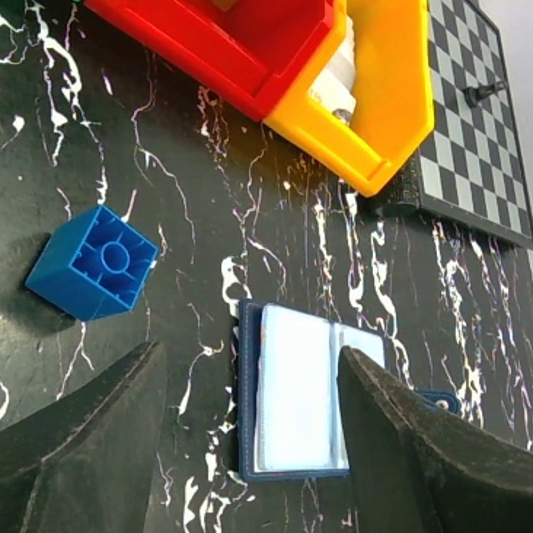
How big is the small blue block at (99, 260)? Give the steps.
Physical span ≈ 4.7 cm
Opposite edges: (67, 312), (123, 222)
Span in pixels = √((123 − 67)² + (312 − 222)²) = 106 px
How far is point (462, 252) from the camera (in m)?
0.60
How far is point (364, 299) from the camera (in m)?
0.44
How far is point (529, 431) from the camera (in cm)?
65.5
